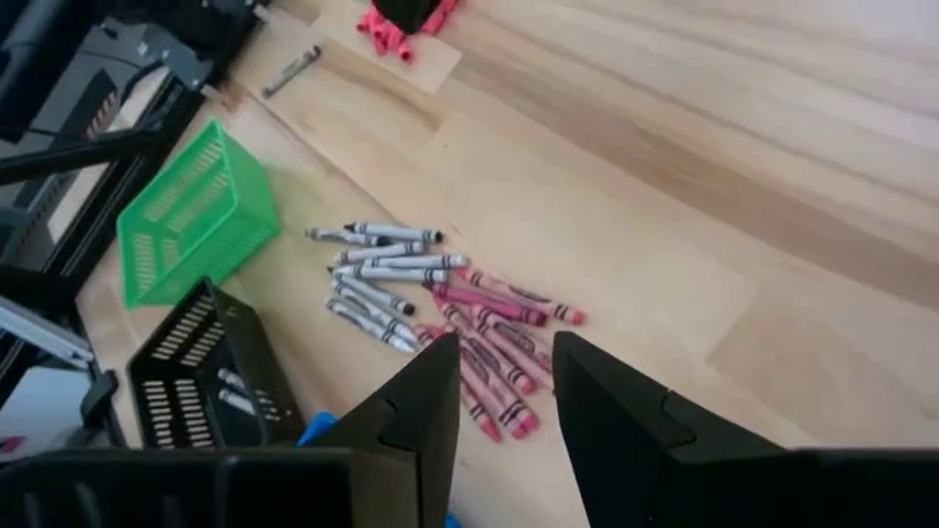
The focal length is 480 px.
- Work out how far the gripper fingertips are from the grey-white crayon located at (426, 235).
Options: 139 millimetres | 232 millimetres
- 232 millimetres
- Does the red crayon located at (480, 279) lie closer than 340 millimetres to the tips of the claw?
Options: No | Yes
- Yes
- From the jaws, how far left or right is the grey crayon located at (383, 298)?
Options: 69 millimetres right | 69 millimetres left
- 69 millimetres left
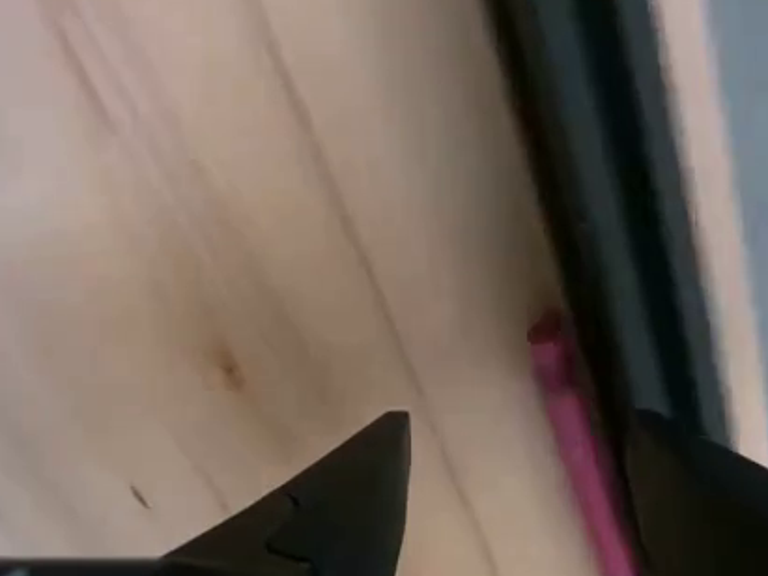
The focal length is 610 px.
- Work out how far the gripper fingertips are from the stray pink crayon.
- 19 millimetres
